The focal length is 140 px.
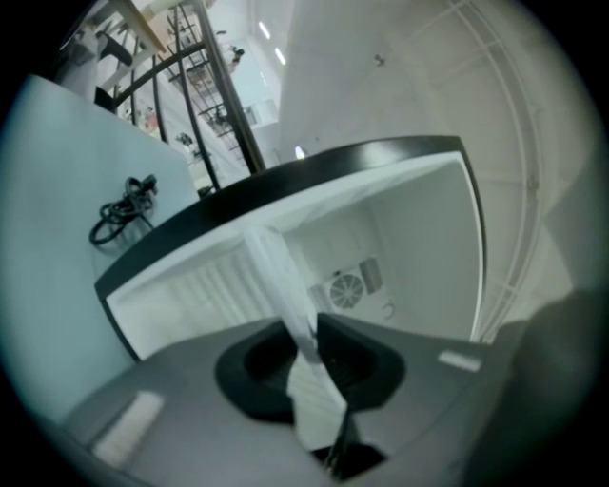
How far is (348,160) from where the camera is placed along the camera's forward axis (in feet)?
0.268

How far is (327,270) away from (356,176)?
0.771 feet

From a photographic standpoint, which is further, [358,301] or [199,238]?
[358,301]

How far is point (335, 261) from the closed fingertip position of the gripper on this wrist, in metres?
0.196

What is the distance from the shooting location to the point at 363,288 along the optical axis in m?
0.311

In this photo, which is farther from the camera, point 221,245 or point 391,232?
point 391,232

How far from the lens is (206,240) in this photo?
74 millimetres

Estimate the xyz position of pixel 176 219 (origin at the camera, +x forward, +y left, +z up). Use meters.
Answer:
(0.069, 0.078, 0.015)

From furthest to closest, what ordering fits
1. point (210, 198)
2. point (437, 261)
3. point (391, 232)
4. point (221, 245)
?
1. point (391, 232)
2. point (437, 261)
3. point (221, 245)
4. point (210, 198)

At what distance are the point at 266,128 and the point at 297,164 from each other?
5378 mm

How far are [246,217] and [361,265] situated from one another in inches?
11.31

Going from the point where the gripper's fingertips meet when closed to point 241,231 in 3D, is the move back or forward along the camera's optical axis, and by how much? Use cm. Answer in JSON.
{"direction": "back", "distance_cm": 2.1}

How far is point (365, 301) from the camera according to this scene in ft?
1.032

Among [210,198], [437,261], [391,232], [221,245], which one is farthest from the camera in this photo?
[391,232]

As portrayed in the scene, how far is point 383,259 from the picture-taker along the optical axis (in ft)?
1.032

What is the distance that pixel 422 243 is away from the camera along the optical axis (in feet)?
0.680

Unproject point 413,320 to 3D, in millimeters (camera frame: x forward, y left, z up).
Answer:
(277, -264, -188)

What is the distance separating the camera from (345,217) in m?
0.296

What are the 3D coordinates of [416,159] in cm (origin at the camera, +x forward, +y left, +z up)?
(9.1, -9.1, 6.9)

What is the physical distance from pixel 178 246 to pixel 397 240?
32.8 centimetres

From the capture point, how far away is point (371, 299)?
1.040 feet

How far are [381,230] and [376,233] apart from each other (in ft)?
0.043

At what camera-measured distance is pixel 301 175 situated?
0.078 m

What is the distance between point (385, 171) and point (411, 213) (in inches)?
6.74

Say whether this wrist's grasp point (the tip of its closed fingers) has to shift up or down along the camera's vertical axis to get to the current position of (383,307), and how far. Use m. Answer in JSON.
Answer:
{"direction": "down", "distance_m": 0.113}

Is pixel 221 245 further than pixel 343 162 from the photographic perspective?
Yes

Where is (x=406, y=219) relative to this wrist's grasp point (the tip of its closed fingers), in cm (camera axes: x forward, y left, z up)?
(11.2, -17.2, 9.6)
